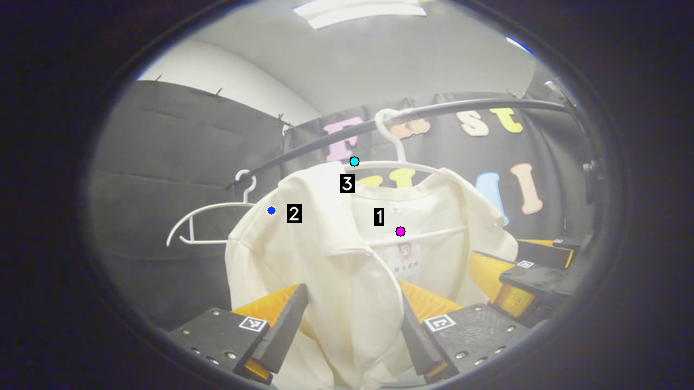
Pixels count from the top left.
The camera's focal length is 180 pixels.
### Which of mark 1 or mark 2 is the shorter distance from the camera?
Mark 2 is closer to the camera.

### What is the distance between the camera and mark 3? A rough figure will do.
99 cm or so.

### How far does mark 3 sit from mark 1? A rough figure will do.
83 cm

